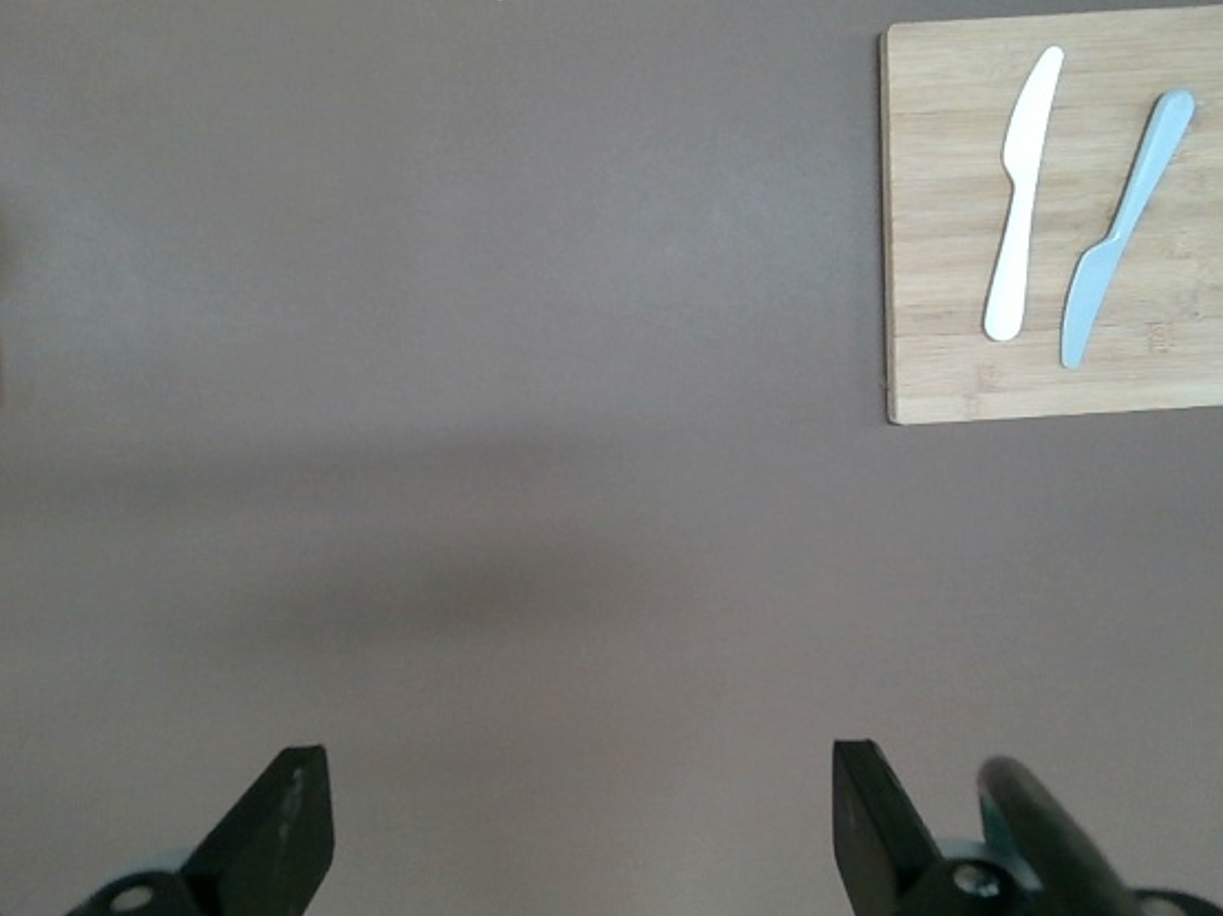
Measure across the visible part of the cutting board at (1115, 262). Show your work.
Physical span ≈ 23.5 cm
Edges: (1103, 14), (1123, 408)
Span in the image = √((1123 − 1103)² + (408 − 14)²) = 395 px
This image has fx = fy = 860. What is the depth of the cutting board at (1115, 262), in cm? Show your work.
Depth = focal length × physical span ÷ span in the image = 860 × 23.5 ÷ 395 = 51.2 cm
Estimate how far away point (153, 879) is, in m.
0.108
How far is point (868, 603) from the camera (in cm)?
55.9
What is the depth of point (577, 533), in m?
0.549
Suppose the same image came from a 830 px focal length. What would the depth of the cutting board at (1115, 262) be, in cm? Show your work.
Depth = focal length × physical span ÷ span in the image = 830 × 23.5 ÷ 395 = 49.4 cm
